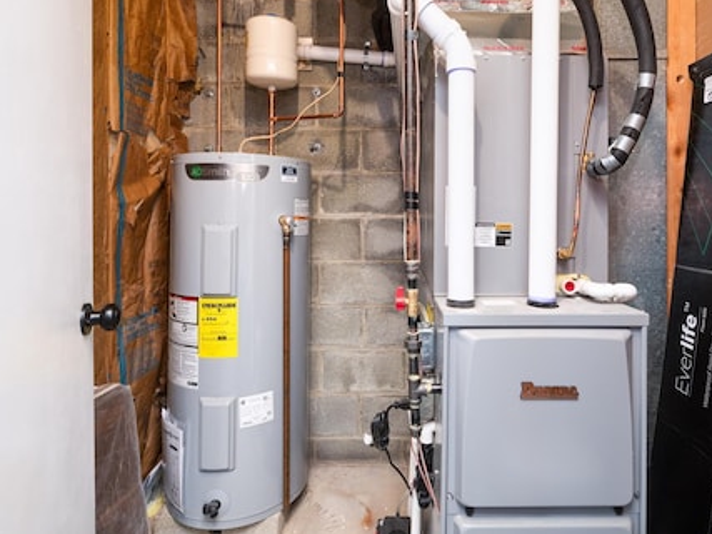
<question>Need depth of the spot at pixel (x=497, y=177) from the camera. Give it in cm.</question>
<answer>About 133.1 centimetres.</answer>
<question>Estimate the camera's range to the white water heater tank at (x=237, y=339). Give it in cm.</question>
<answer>About 157.4 centimetres.</answer>
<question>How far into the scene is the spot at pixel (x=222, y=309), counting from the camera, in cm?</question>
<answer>About 157.4 centimetres.</answer>
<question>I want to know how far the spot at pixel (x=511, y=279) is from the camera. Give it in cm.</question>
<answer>About 132.3 centimetres.</answer>
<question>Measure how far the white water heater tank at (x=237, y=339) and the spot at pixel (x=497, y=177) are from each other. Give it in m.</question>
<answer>About 0.941 metres.</answer>
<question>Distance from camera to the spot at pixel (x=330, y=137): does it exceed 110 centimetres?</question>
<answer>Yes.</answer>
